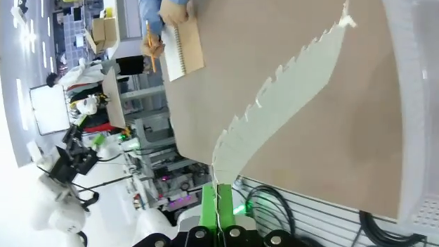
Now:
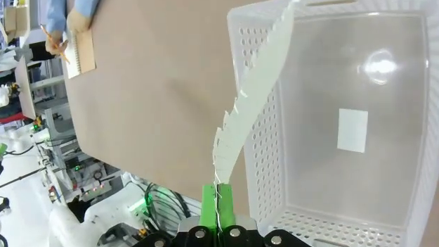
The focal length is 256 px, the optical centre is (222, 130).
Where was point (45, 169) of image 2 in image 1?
[131, 178]
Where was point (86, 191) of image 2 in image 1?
[172, 201]
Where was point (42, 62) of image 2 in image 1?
[130, 77]
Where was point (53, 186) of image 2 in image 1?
[138, 194]
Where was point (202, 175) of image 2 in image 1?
[331, 170]
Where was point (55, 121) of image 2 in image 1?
[145, 131]
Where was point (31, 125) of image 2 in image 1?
[119, 135]
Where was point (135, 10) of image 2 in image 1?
[253, 0]
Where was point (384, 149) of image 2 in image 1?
out of view
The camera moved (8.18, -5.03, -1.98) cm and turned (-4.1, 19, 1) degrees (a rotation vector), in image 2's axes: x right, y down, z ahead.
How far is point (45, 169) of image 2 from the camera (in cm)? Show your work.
In image 1: (131, 178)
Lens distortion: too large to triangulate
Depth by eye ~ 234.8 cm
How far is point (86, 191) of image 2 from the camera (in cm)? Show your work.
In image 1: (172, 201)
Lens distortion: too large to triangulate
Depth by eye ~ 271.3 cm
